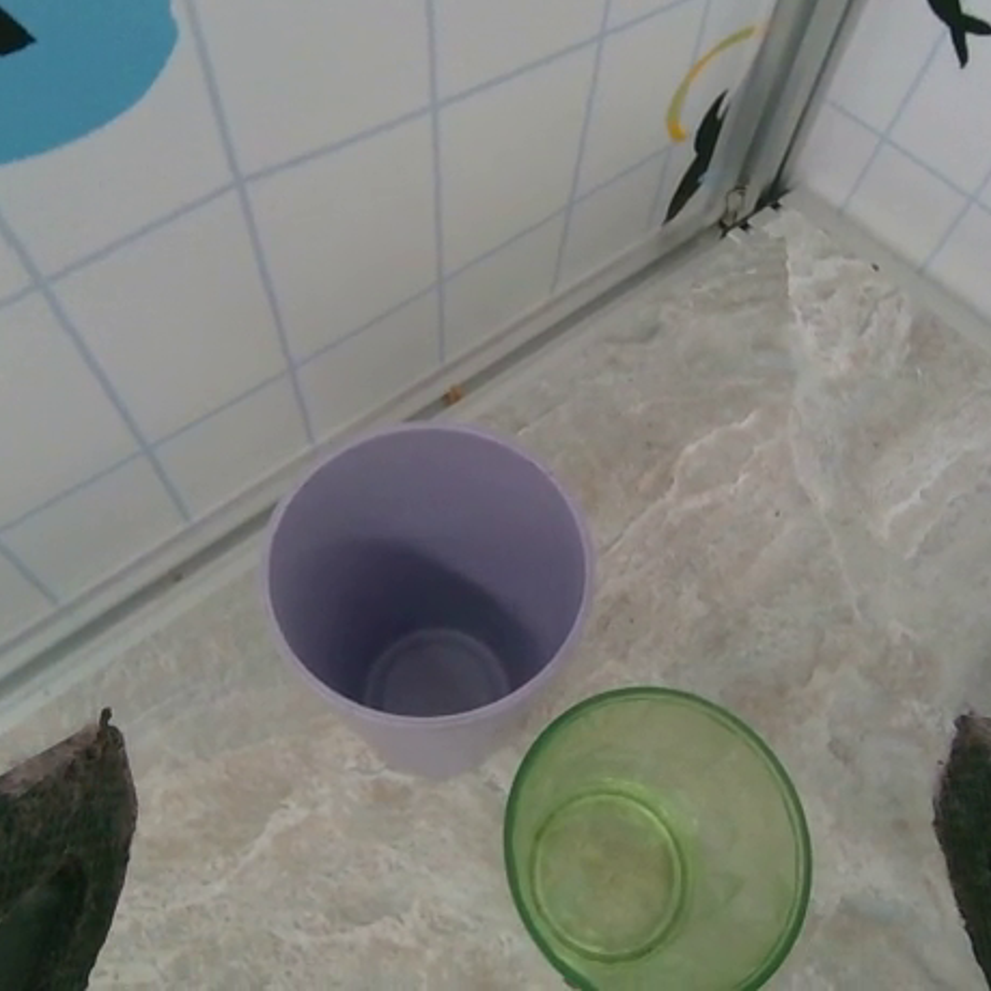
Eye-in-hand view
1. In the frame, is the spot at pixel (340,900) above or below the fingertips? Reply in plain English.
In the frame, the spot at pixel (340,900) is below the fingertips.
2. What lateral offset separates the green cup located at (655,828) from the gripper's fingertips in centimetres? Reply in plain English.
Measured sideways from the fingers, the position of the green cup located at (655,828) is 4.6 cm right.
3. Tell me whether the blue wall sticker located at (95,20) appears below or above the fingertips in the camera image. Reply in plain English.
In the camera image, the blue wall sticker located at (95,20) is above the fingertips.
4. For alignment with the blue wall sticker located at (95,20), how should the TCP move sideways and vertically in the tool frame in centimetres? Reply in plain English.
The in-plane displacement between the gripper axis and the blue wall sticker located at (95,20) amounts to 11.5 cm left and 7.9 cm up.
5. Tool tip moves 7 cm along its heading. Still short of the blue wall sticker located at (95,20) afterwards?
yep
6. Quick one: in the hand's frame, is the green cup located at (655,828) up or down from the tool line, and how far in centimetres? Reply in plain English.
In the eye-in-hand camera, the up/down gap between the gripper's aim and the green cup located at (655,828) is 18.6 cm down.
